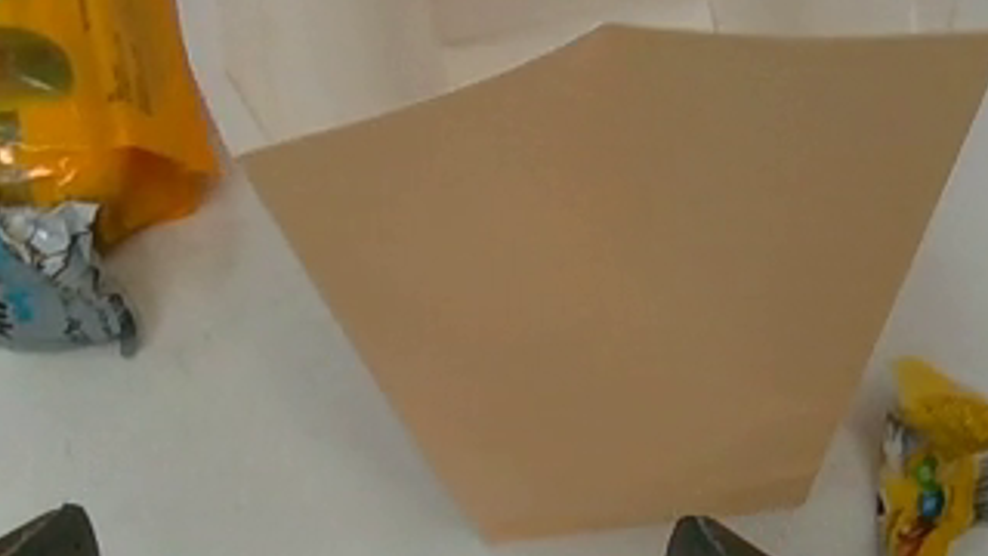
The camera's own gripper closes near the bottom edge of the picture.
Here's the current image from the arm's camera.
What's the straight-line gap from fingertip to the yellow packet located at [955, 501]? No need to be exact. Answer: 29 cm, roughly.
